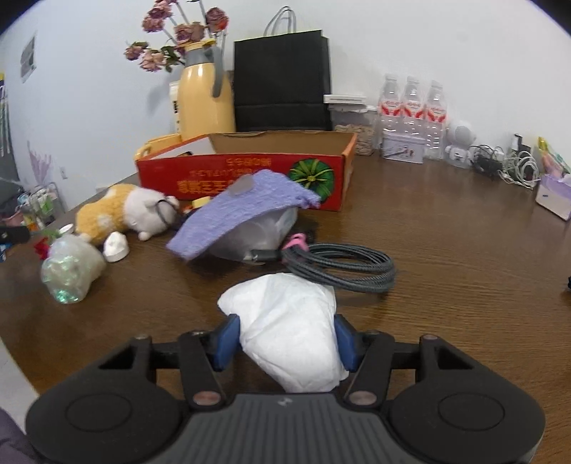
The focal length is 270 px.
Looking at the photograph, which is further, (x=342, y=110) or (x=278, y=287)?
(x=342, y=110)

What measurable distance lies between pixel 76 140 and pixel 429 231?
5.329 feet

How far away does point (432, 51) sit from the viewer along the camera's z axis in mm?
471

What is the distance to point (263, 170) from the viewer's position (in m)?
0.29

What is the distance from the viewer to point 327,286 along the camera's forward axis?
17.3 cm

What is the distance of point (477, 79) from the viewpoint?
0.46 meters

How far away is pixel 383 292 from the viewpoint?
0.647 feet

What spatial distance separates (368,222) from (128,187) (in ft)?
0.99

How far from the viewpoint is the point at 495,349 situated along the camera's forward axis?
0.14 m

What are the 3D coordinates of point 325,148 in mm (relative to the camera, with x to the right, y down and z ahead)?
(76, -213, 486)

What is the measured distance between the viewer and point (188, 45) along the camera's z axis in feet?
1.47

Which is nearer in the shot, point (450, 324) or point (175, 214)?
point (450, 324)

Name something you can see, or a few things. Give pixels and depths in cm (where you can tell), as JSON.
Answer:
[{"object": "purple knitted cloth", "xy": [243, 211], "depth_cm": 21.2}, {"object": "crumpled white pouch", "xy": [291, 332], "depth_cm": 12.1}, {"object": "coiled grey braided cable", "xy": [343, 266]}]

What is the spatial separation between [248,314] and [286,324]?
0.02 metres

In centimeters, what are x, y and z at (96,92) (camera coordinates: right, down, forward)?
(-89.2, -77.6, 81.8)

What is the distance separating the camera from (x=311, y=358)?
11.1cm

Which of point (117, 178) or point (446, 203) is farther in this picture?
point (117, 178)

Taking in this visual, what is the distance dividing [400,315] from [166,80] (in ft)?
3.39
